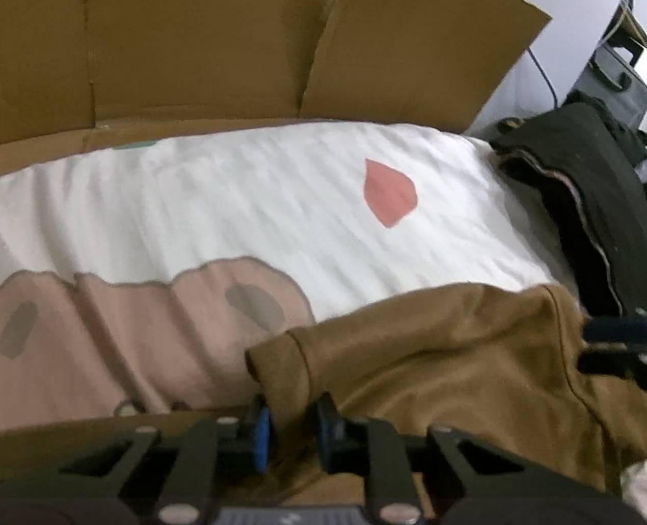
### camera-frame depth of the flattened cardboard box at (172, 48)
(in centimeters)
It's roughly 26.7 cm from the lens.

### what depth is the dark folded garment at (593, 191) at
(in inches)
Its depth is about 11.3 in.

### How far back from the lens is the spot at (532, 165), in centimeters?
Depth: 32.5 cm.

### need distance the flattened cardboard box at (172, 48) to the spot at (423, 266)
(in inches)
They're about 10.6 in apart.

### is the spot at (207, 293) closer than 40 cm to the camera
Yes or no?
yes

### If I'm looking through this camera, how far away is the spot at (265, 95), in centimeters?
Maybe 33.5 cm.

